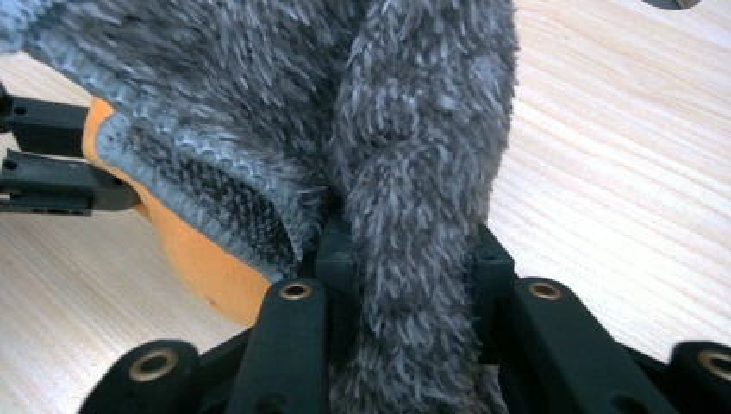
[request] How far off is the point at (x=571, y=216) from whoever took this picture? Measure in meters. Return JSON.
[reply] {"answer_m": 0.19}
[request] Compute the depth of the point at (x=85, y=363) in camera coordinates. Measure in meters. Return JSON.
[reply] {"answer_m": 0.17}
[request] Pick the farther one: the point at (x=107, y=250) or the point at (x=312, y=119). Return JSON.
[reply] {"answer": "point at (x=107, y=250)"}
